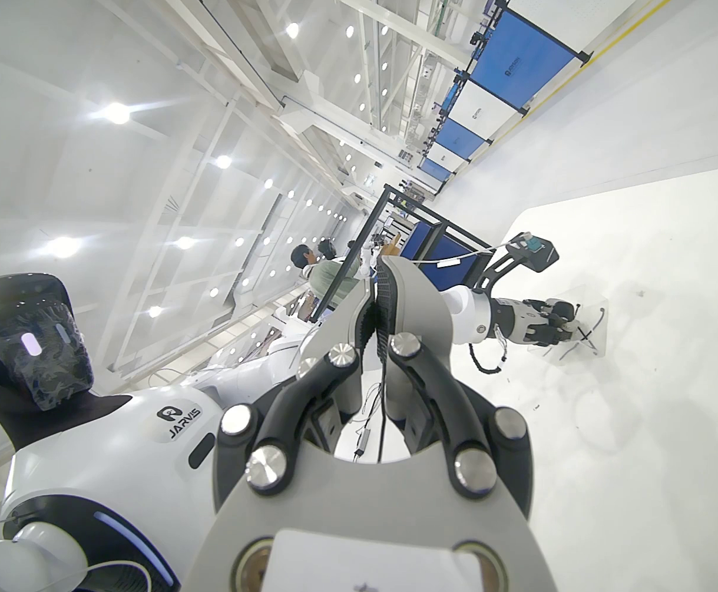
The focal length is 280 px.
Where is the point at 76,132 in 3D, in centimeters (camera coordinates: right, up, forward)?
(-260.1, 148.8, 229.5)

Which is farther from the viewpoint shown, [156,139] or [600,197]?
[156,139]

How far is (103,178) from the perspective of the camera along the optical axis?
274.1 centimetres

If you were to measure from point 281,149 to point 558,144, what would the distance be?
4.39 metres

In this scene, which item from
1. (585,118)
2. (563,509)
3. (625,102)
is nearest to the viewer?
(563,509)

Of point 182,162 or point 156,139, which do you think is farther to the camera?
point 182,162

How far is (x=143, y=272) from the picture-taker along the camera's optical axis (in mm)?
3865

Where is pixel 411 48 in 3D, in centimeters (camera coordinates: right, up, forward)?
(106.5, 491.2, 503.5)

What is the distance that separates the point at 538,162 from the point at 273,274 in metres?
5.69

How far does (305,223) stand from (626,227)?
21.134 ft

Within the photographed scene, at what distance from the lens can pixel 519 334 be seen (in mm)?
363

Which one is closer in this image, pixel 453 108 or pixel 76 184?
pixel 76 184

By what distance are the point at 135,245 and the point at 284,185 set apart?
3.09 metres

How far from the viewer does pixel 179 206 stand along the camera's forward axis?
378.9 cm

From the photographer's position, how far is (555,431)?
35.7 centimetres

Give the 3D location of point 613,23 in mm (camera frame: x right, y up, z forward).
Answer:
(2480, 2639, 2190)

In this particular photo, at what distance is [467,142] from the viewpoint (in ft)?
16.40

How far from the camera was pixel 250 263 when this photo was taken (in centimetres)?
623.2

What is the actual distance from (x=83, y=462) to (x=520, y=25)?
4.65m

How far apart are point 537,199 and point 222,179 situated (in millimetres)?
4211

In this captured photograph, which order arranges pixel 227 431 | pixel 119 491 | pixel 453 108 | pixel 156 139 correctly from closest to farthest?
pixel 227 431 → pixel 119 491 → pixel 156 139 → pixel 453 108

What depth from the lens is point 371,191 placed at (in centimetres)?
602.4

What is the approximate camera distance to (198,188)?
3.90 m
